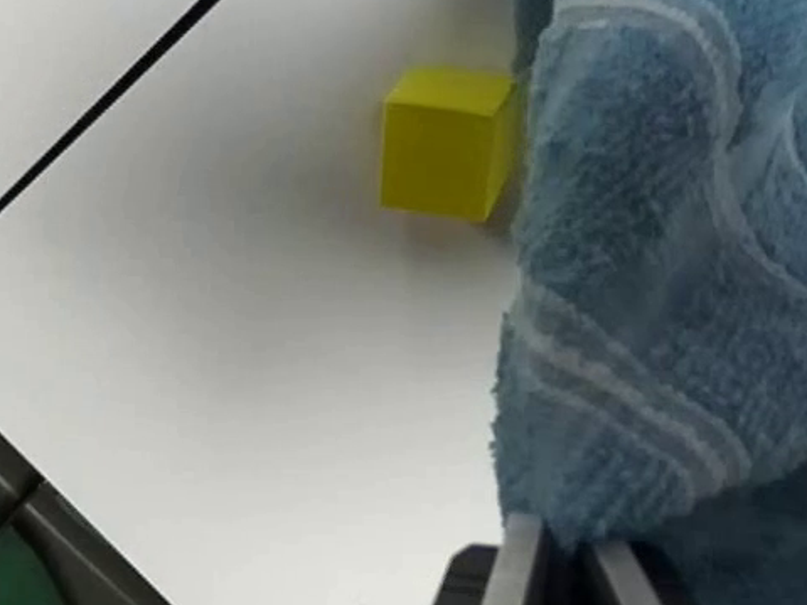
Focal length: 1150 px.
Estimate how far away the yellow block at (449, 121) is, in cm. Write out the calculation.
Physical size ≈ 6.5 cm
Opposite edges: (444, 218), (453, 68)
Size in pixels = √((453 − 444)² + (218 − 68)²) = 150 px
Depth = focal length × physical size / size in pixels = 1150 × 6.5 / 150 = 49.8 cm
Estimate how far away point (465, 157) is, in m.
0.50
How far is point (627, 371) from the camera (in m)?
0.17
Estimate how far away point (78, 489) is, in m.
0.75
